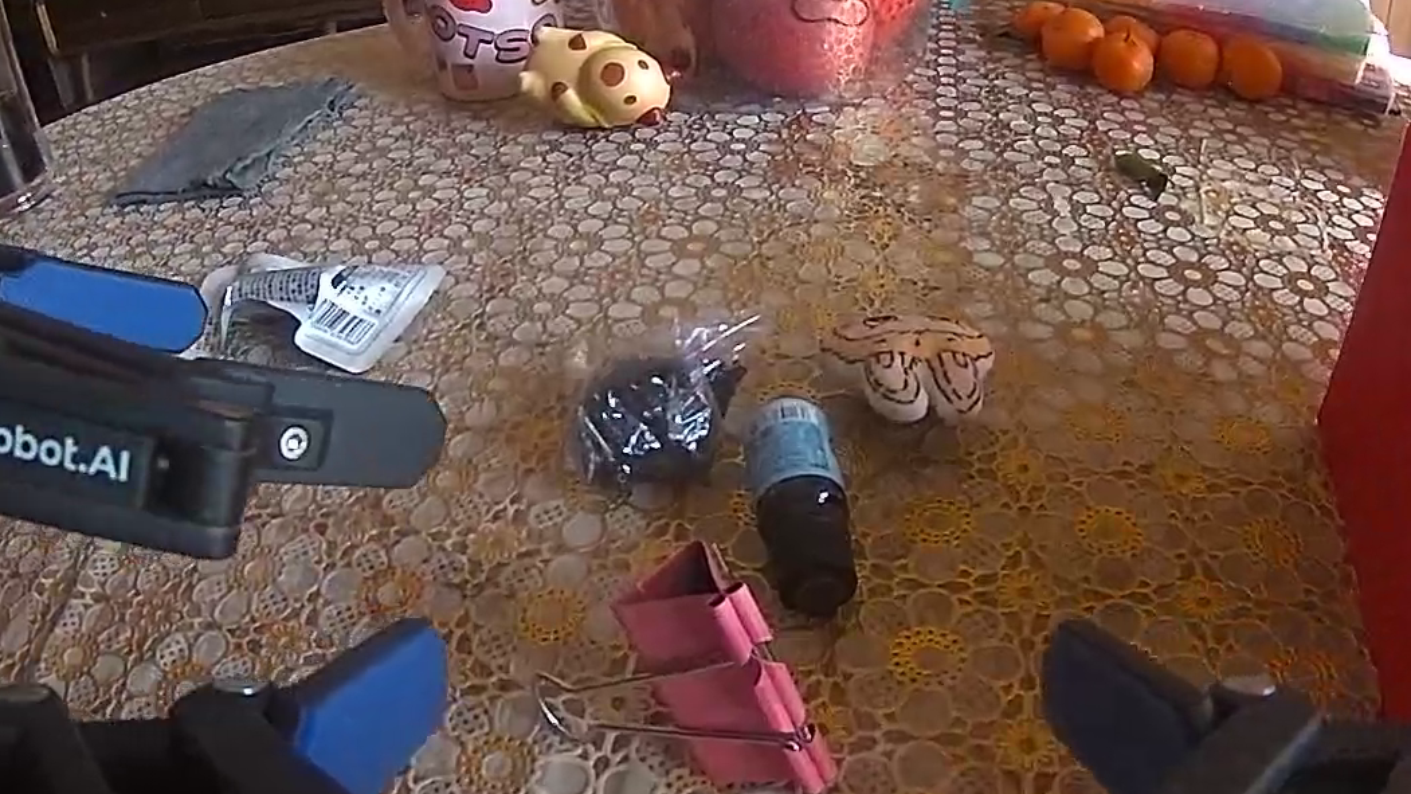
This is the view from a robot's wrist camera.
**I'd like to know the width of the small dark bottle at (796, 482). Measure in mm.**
Around 24mm.

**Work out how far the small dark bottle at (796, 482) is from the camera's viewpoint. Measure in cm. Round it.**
Around 26cm.

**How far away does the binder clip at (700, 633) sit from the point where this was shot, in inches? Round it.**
Around 7in.

